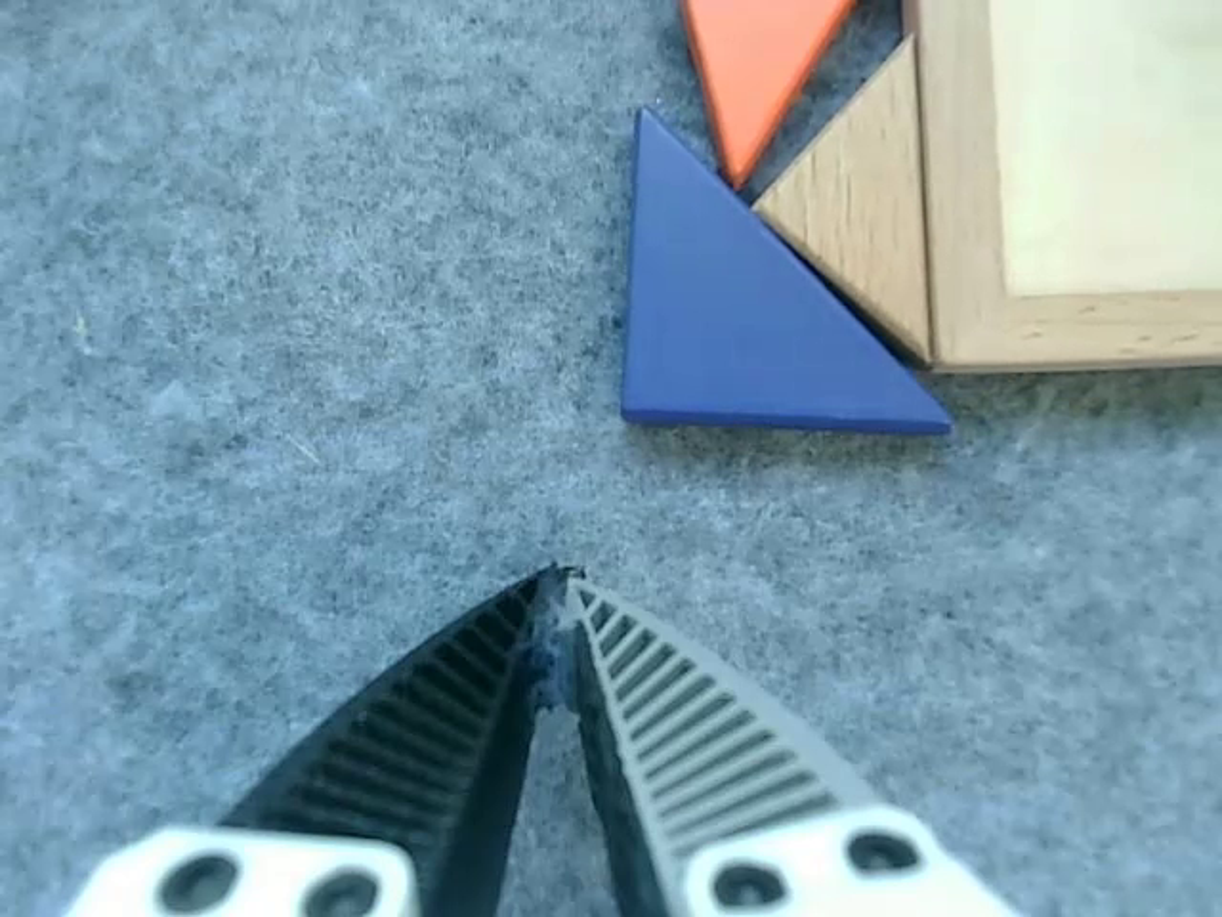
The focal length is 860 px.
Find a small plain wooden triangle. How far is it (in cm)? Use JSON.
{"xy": [846, 205], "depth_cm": 11.8}
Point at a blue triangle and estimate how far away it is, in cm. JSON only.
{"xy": [739, 342], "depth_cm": 11.8}
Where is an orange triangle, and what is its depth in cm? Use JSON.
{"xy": [757, 48], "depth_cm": 12.0}
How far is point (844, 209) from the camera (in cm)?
11.8
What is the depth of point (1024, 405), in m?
0.125
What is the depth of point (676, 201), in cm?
12.0
